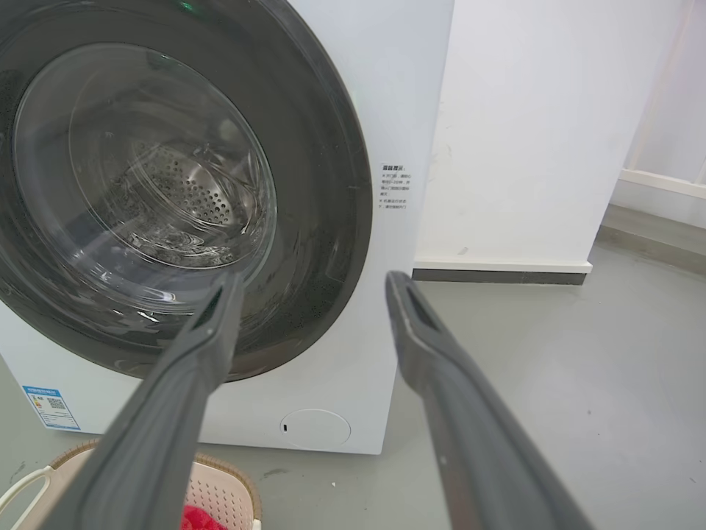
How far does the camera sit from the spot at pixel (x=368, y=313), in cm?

46.0 centimeters

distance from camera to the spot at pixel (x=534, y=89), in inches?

34.3 inches

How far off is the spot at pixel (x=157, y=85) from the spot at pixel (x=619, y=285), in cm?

128.9 centimeters

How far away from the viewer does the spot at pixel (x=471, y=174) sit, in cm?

97.4 centimeters

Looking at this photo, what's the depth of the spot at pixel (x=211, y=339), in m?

0.089 meters

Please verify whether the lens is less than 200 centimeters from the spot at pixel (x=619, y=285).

yep

